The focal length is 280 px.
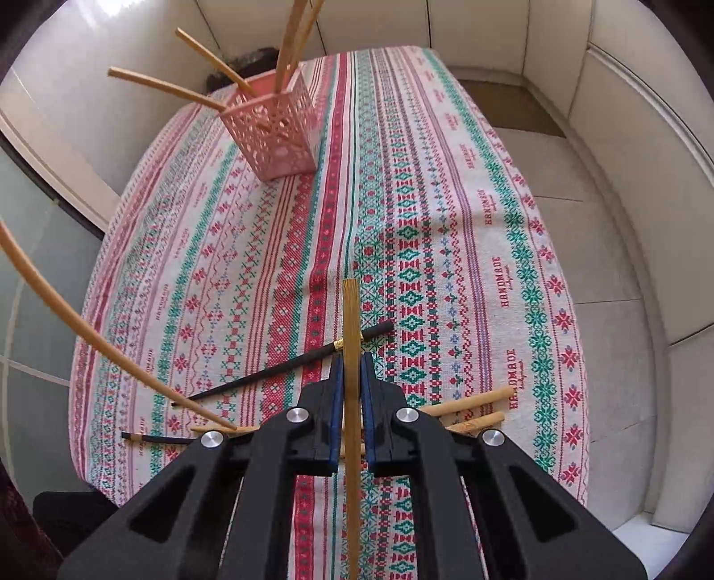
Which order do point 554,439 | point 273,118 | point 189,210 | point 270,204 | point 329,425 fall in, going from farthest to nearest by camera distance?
point 189,210, point 270,204, point 273,118, point 554,439, point 329,425

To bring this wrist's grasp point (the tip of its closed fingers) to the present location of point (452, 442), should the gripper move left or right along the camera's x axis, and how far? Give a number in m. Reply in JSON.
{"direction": "right", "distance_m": 0.028}

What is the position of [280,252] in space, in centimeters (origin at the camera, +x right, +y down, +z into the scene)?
(-6.0, -3.7, 22.5)

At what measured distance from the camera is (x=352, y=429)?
11.2cm

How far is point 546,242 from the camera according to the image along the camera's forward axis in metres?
0.184

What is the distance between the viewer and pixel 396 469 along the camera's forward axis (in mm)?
67

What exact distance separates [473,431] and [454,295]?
0.092 m

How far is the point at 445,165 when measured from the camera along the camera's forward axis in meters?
0.230

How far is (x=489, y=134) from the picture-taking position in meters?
0.245

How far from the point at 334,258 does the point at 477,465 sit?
0.571 ft

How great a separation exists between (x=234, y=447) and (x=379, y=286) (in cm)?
14.8

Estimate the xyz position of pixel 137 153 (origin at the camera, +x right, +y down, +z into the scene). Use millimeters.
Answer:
(-526, -348, 449)

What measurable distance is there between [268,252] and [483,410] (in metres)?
0.205

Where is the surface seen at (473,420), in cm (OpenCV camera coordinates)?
(7.4, 7.6, 14.3)

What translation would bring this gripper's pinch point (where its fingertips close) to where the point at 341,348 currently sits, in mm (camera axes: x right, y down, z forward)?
(-8, -2, 51)

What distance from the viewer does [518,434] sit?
13.5 cm

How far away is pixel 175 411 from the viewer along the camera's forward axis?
183 millimetres

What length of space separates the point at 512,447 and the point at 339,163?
27.1 cm

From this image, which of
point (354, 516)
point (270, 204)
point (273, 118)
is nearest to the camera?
point (354, 516)

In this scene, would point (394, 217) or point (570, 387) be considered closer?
point (570, 387)

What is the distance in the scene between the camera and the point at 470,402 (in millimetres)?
149

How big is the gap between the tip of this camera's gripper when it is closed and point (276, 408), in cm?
8.1

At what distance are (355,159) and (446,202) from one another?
4.18 inches

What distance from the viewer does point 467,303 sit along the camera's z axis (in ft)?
0.583

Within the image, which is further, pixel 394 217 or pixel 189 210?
pixel 189 210

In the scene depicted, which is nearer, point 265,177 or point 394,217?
point 394,217

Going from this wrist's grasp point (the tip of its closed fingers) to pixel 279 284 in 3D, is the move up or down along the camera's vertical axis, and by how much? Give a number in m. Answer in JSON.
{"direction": "up", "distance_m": 0.046}
